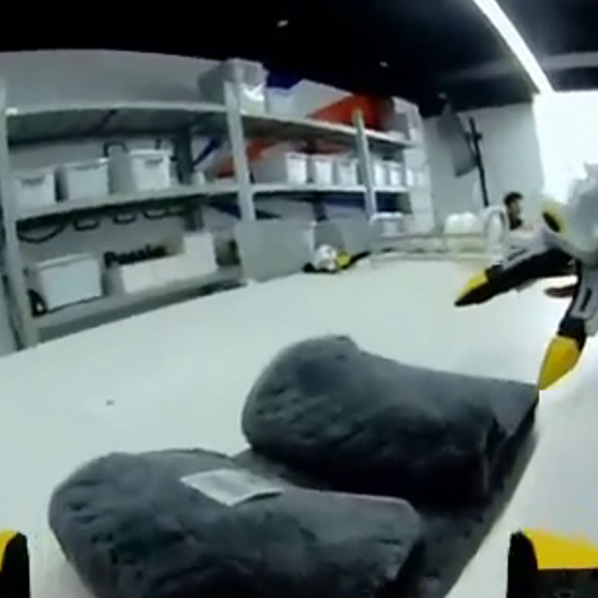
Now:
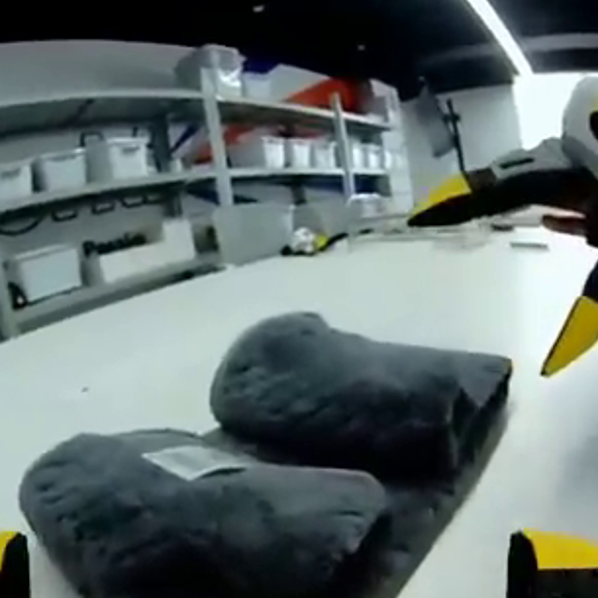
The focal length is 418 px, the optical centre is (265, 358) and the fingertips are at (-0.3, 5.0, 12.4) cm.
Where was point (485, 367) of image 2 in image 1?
[515, 396]
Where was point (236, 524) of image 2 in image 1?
[280, 552]
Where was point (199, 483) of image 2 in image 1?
[239, 509]
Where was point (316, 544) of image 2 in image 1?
[359, 571]
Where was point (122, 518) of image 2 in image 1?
[160, 542]
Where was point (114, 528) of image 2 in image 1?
[151, 552]
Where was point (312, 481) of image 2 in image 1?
[349, 507]
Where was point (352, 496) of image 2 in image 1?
[391, 524]
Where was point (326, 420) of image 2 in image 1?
[360, 445]
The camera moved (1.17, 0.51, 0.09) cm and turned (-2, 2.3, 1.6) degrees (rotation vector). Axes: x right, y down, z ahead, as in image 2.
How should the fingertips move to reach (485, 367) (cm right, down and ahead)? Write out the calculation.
Same point in image 1: (515, 396)
Lens distortion: too large to triangulate
Depth ≈ 25.0 cm
Right of the camera ≈ 14.6 cm
Down from the camera ≈ 0.6 cm
Offset = (right, down, depth) - fingertips = (14.6, 0.6, 25.0) - (-0.3, 5.0, 12.4) = (14.9, -4.4, 12.6) cm
Would closing now pinch that exact spot? no
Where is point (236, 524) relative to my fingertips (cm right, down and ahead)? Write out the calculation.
Same point in image 1: (280, 552)
Lens distortion: too large to triangulate
Depth ≈ 13.7 cm
Right of the camera ≈ -1.0 cm
Down from the camera ≈ 5.8 cm
Offset = (right, down, depth) - fingertips = (-1.0, 5.8, 13.7) - (-0.3, 5.0, 12.4) = (-0.7, 0.8, 1.3) cm
Would closing now pinch that exact spot? maybe
